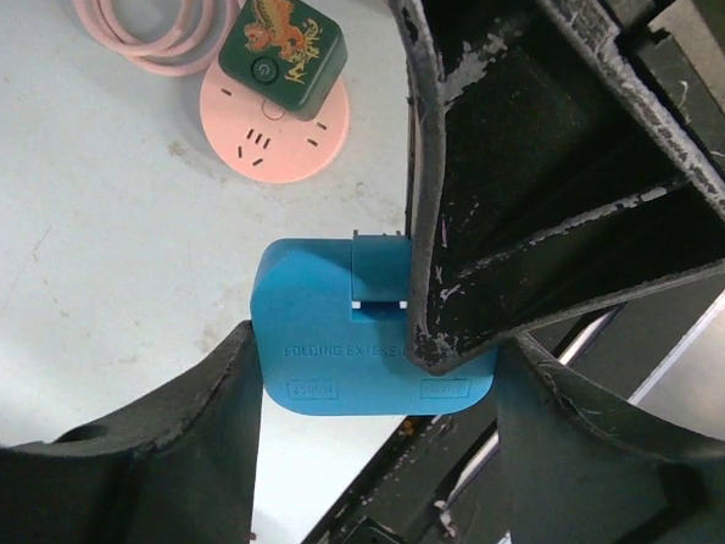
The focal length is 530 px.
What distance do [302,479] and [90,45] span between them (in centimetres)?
37.0

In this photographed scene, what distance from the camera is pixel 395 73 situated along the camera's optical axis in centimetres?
38.1

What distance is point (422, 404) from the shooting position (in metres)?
0.151

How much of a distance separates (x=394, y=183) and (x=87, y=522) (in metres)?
0.359

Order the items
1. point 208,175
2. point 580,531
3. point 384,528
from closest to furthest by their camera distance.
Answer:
point 580,531
point 208,175
point 384,528

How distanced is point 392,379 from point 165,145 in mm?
317

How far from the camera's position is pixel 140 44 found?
0.373 m

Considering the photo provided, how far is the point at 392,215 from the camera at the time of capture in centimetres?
40.2

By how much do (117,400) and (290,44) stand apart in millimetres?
311

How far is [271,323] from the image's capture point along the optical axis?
0.134 meters

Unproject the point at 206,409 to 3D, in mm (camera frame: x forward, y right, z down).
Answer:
(88, -25, 23)

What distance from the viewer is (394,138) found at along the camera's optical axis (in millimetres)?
390

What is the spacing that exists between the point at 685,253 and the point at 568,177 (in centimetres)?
2.6

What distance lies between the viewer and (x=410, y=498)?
0.444 m

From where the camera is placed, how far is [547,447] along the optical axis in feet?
0.256

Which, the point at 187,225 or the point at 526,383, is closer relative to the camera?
the point at 526,383

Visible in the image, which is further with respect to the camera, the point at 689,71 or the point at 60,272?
the point at 60,272

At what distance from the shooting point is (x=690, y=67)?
2.70 inches

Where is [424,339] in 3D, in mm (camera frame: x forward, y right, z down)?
(126, 15, 16)

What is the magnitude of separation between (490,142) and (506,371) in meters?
0.046

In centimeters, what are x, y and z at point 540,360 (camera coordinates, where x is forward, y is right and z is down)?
(10.8, 3.7, 1.9)

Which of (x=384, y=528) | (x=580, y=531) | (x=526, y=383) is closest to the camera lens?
(x=580, y=531)

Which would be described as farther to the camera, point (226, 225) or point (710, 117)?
point (226, 225)
